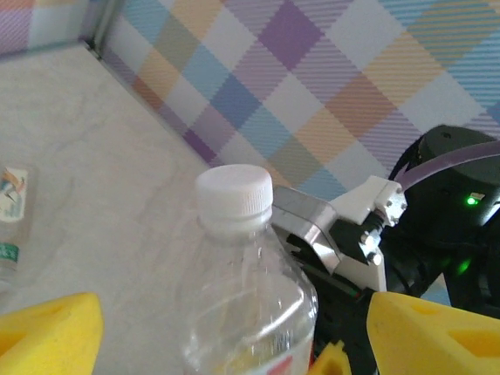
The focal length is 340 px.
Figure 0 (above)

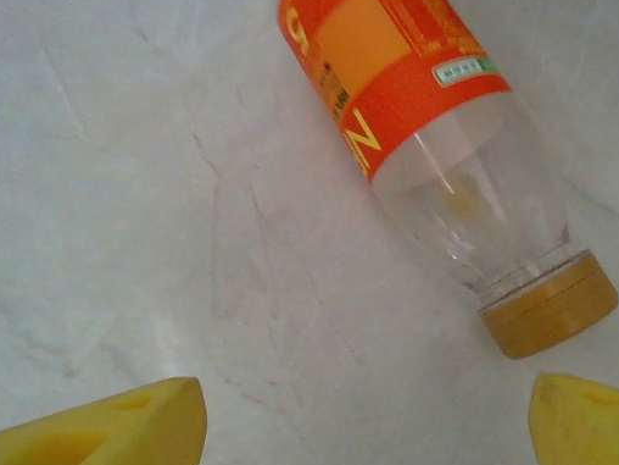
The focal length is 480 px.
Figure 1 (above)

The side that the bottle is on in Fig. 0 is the left.
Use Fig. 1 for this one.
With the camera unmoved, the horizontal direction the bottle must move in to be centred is left.
